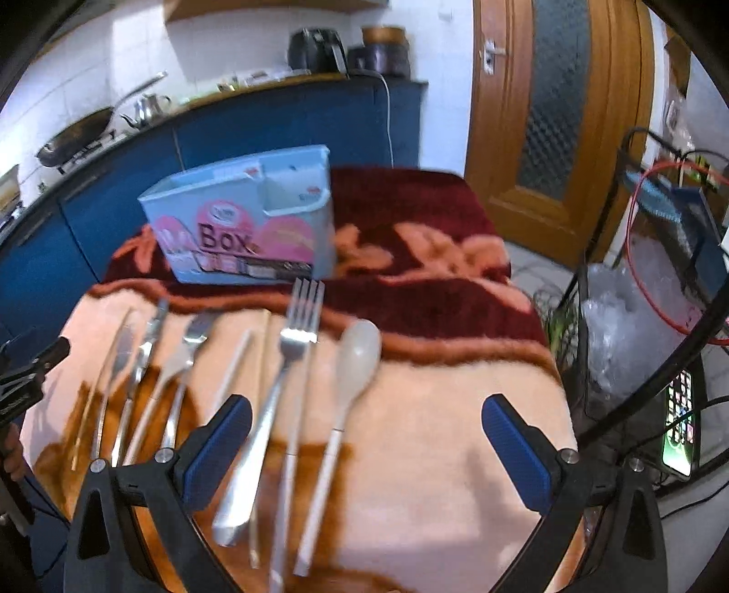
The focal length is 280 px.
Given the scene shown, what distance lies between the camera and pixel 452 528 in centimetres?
11.3

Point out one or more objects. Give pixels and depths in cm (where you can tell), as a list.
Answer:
- pale spoon [351, 379]: 17.5 cm
- wooden door [547, 114]: 77.7 cm
- large fork [294, 344]: 20.1 cm
- lit phone [681, 424]

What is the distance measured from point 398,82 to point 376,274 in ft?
4.211

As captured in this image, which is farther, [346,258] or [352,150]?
[352,150]

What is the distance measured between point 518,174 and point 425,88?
0.675 m

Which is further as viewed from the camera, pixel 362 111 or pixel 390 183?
pixel 362 111

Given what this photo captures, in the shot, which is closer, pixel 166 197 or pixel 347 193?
pixel 166 197

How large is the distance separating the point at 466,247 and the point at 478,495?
23.8cm

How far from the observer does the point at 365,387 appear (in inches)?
6.80

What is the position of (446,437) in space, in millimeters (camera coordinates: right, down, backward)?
(48, 72, -151)

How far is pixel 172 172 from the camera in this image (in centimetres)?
57.0

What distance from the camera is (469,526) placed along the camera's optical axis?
4.44 inches

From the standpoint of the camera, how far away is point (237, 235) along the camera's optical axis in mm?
215

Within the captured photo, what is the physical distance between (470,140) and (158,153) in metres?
1.282

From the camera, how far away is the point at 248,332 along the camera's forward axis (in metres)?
0.207

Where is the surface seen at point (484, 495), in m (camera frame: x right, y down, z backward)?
(0.067, 0.101, -0.124)

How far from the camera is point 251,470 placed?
13.7 cm

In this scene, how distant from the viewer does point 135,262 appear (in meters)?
0.306
